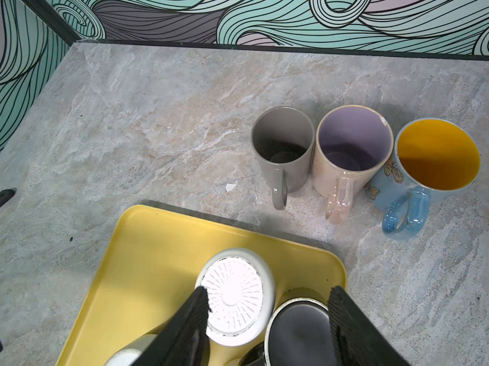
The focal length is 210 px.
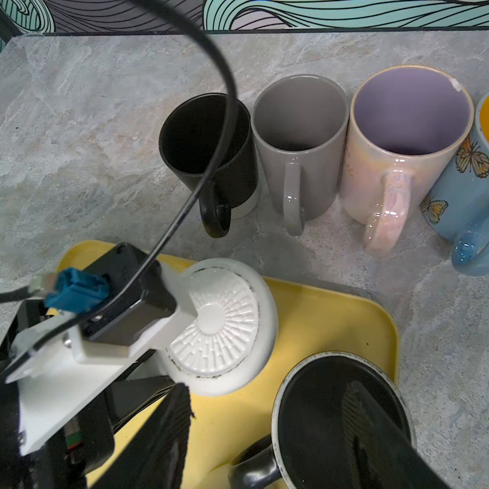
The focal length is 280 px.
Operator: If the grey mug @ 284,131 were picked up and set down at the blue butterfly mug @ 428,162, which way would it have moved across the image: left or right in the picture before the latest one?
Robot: right
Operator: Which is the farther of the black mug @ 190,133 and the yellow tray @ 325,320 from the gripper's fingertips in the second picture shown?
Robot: black mug
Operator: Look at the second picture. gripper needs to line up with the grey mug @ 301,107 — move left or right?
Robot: right
